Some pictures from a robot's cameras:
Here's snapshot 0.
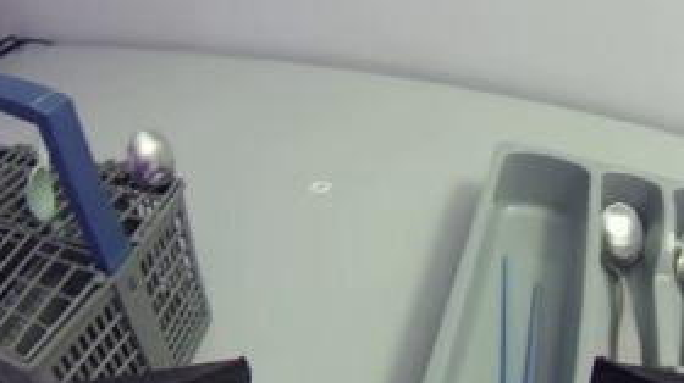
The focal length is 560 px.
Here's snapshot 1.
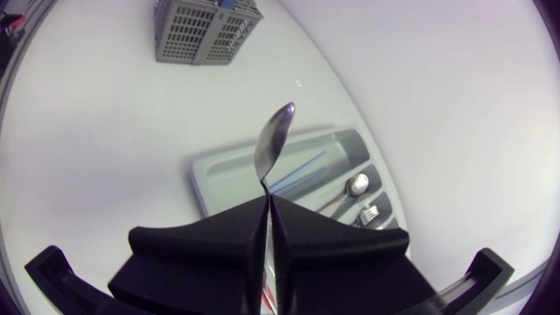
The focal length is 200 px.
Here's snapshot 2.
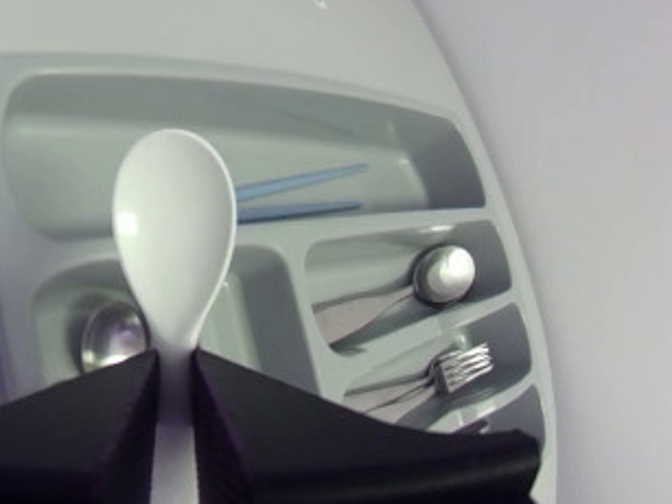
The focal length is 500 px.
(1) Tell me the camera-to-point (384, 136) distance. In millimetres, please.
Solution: 373 millimetres
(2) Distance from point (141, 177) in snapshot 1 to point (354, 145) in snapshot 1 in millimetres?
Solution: 404 millimetres
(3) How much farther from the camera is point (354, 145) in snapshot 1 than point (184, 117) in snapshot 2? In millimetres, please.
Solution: 179 millimetres
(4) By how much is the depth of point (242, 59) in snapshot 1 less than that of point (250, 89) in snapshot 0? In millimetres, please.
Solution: 315 millimetres
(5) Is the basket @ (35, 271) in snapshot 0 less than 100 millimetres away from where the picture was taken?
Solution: nope
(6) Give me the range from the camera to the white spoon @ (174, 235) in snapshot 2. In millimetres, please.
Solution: 100 millimetres
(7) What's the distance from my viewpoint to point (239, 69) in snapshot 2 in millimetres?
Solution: 233 millimetres
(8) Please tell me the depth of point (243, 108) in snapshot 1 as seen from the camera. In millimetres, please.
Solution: 324 millimetres
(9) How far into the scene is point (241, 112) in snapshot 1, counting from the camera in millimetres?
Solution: 316 millimetres
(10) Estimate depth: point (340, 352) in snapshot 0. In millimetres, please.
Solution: 362 millimetres
